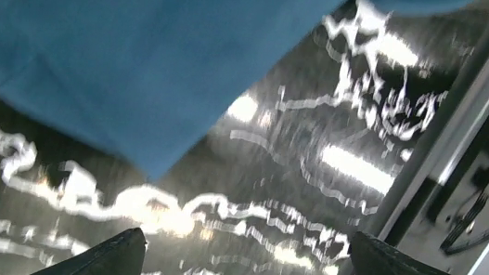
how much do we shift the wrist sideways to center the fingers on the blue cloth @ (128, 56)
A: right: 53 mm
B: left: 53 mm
B: left: 53 mm
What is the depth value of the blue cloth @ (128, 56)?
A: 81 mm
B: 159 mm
B: 159 mm
